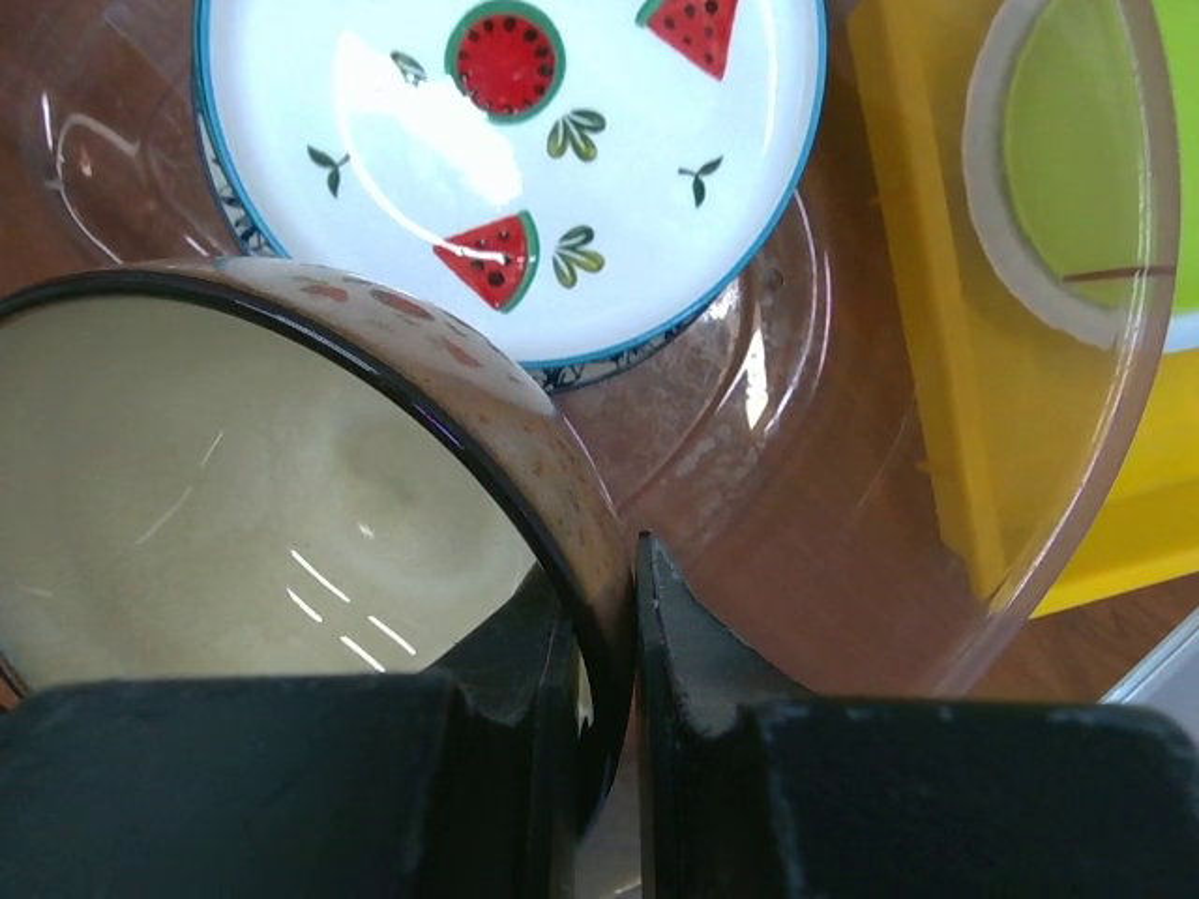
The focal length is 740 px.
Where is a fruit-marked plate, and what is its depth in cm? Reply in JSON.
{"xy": [559, 169], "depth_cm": 25.7}
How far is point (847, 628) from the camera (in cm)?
37.3
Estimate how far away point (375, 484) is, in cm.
16.2
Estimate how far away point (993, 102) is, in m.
0.291
